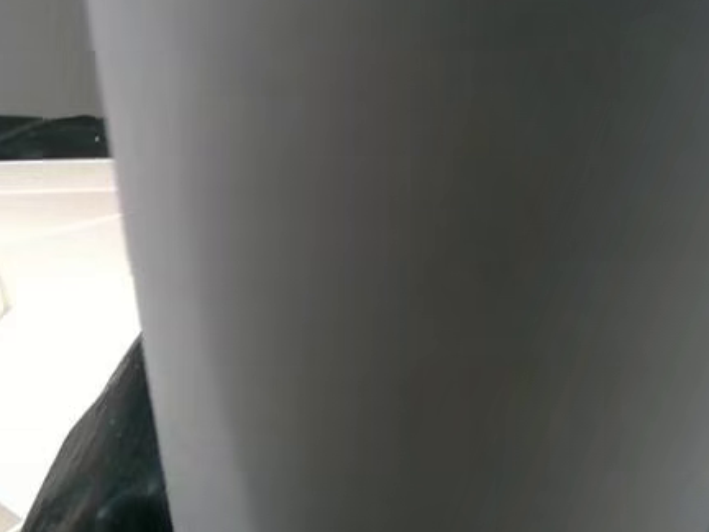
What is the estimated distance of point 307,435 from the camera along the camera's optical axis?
55mm

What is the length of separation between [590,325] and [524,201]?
0.46 inches

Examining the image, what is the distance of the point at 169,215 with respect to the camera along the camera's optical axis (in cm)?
5.2

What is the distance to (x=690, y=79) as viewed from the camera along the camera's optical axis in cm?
4.3

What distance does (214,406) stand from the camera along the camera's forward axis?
0.186 ft

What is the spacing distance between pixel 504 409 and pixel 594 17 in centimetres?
2.9

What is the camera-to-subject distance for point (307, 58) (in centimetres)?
4.1

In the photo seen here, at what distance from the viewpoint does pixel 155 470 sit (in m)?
0.060

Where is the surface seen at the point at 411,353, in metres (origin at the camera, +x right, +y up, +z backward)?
(0.004, -0.006, -0.050)

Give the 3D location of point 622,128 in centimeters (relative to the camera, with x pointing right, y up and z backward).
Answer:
(1.7, 0.9, -4.4)

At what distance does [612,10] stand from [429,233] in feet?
0.058

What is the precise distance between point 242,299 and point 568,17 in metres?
0.030

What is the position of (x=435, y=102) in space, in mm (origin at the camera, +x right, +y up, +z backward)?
(5, 10, -41)

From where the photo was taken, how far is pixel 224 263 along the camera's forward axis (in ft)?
0.166

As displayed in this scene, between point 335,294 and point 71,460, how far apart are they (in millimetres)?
32

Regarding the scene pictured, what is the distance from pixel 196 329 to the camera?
55 mm

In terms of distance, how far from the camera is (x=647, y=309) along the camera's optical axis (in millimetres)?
51
